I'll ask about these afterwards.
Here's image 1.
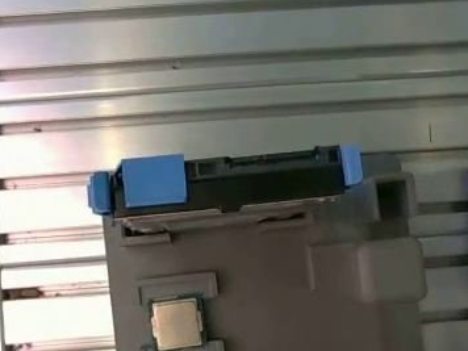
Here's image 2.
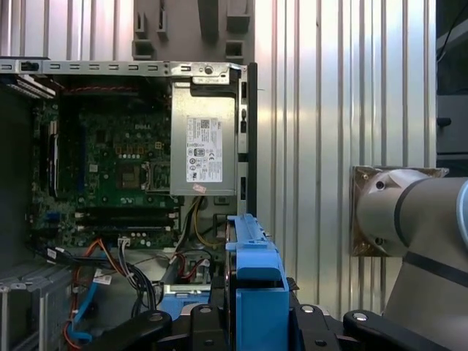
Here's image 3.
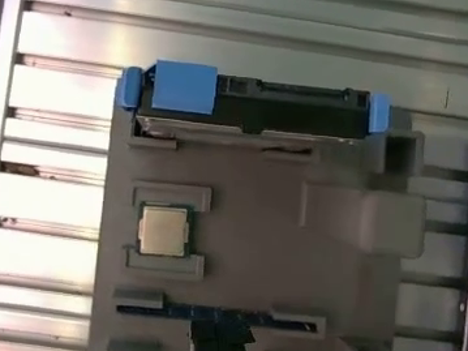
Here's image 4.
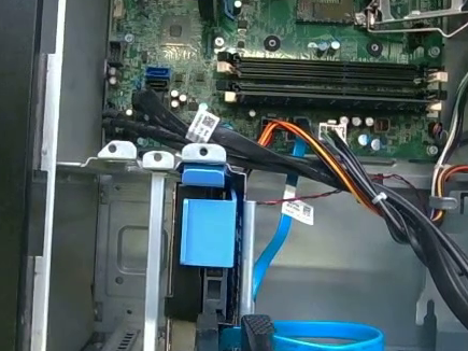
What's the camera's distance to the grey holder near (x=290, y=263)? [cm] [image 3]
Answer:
37.9 cm.
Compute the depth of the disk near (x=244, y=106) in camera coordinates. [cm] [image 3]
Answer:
22.4 cm.
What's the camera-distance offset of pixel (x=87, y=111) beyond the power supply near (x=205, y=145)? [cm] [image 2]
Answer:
13.4 cm.
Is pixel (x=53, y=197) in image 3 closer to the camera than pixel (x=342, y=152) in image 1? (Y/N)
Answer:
N.
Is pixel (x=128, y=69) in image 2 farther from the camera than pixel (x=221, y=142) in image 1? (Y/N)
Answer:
N.
